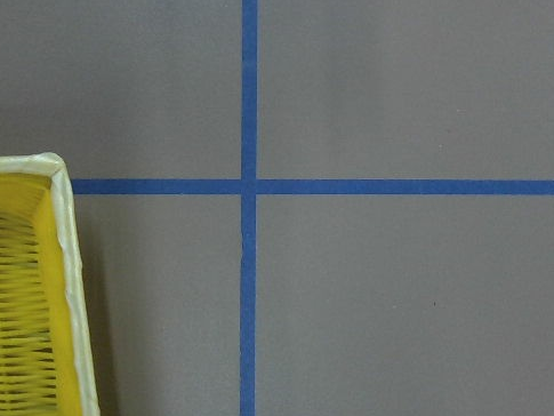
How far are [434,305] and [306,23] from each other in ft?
0.690

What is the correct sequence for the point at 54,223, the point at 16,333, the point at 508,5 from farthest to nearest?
the point at 508,5 > the point at 16,333 > the point at 54,223

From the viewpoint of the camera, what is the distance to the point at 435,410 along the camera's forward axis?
37.4cm

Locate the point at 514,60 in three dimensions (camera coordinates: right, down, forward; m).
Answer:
(0.163, -0.102, 0.365)

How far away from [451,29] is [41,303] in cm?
32.2

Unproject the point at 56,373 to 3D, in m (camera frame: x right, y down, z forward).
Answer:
(-0.136, 0.102, 0.325)

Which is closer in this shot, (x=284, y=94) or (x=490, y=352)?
(x=284, y=94)

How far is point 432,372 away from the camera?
372 mm

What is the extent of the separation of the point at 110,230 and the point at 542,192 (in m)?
0.295

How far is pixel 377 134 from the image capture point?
35.7cm

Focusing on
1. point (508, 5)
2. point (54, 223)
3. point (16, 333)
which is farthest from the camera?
point (508, 5)

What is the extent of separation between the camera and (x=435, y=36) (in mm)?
358

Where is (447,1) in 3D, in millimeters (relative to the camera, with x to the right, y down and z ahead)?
(115, -140, 357)

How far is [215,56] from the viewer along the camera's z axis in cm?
34.1

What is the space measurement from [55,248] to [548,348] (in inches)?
13.16

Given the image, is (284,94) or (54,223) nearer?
(54,223)

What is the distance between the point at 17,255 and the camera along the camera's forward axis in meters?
0.321

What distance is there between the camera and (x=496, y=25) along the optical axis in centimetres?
36.2

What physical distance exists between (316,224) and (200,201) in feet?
0.260

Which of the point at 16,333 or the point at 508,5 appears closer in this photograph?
the point at 16,333

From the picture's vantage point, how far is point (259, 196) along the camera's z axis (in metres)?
0.350

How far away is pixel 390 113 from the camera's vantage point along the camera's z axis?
35.7cm
